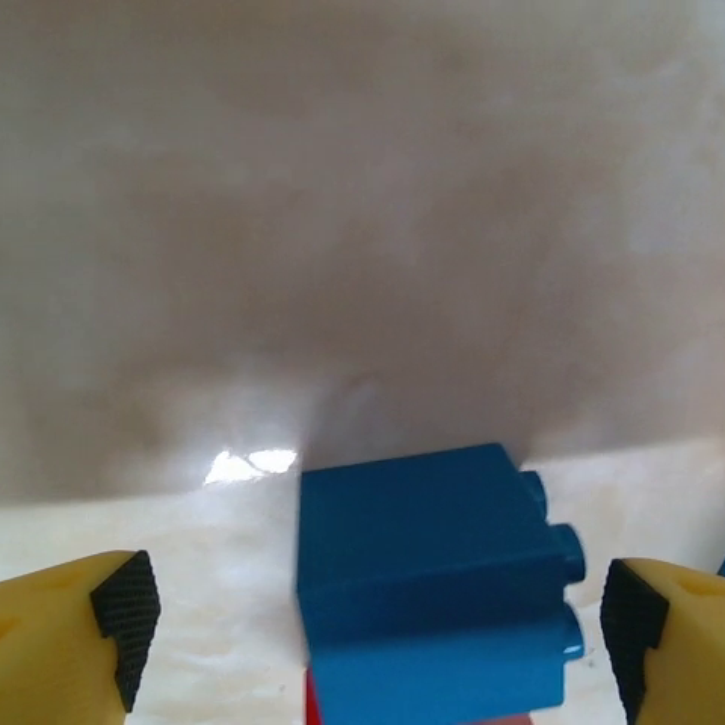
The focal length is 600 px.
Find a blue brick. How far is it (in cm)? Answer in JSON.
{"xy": [431, 580], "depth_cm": 8.2}
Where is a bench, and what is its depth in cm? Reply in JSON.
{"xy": [357, 227], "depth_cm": 9.4}
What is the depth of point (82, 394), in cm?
10.0
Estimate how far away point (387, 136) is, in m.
0.090
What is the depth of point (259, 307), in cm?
9.8
